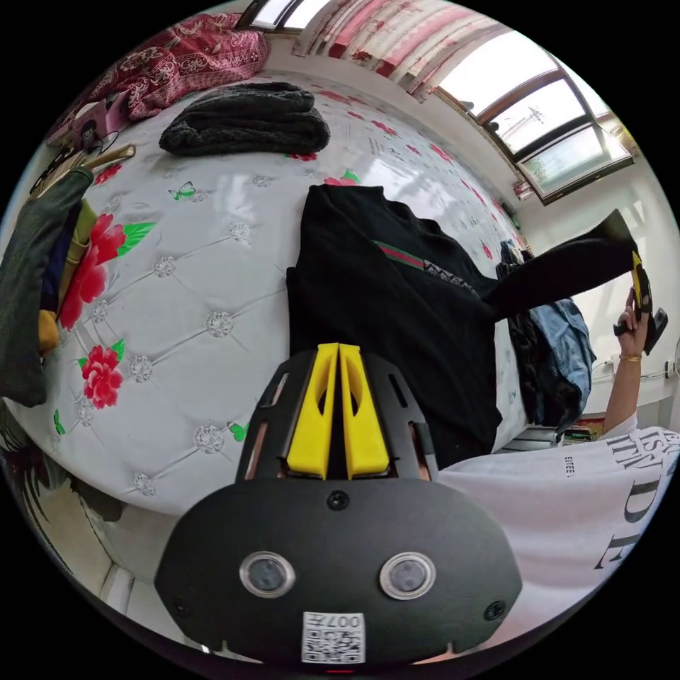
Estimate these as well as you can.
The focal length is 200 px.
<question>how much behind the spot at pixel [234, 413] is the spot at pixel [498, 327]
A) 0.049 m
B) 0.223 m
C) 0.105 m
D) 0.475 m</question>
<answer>D) 0.475 m</answer>
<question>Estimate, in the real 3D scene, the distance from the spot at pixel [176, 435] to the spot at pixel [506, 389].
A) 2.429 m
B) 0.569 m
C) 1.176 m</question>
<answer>C) 1.176 m</answer>
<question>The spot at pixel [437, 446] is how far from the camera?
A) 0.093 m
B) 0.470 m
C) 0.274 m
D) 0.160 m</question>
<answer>B) 0.470 m</answer>
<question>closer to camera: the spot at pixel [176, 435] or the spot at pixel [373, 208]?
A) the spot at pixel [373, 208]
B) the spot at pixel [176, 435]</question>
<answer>B) the spot at pixel [176, 435]</answer>
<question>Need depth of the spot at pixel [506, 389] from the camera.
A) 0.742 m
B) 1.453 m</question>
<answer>A) 0.742 m</answer>
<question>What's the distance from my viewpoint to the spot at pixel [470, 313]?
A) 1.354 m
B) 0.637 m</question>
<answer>B) 0.637 m</answer>
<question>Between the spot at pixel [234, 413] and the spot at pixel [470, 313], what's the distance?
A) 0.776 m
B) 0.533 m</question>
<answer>A) 0.776 m</answer>
